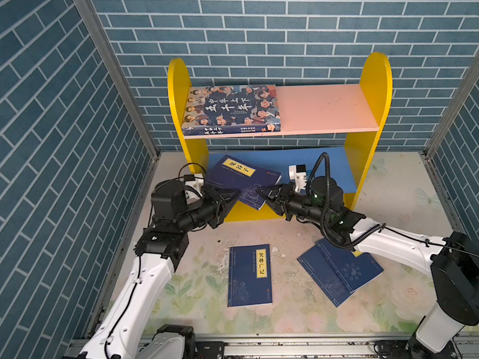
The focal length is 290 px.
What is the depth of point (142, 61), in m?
0.973
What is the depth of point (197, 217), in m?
0.651
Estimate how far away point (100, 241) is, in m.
0.910
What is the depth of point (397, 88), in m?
1.048
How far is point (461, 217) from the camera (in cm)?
107.9
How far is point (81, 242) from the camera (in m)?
0.822
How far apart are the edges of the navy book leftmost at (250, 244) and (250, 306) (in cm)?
19.0
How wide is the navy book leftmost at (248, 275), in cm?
13.2
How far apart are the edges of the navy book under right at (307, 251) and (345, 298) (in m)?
0.180
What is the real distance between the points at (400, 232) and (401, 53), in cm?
66.8
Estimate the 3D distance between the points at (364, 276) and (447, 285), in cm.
42.9
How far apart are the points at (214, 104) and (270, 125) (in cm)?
16.8
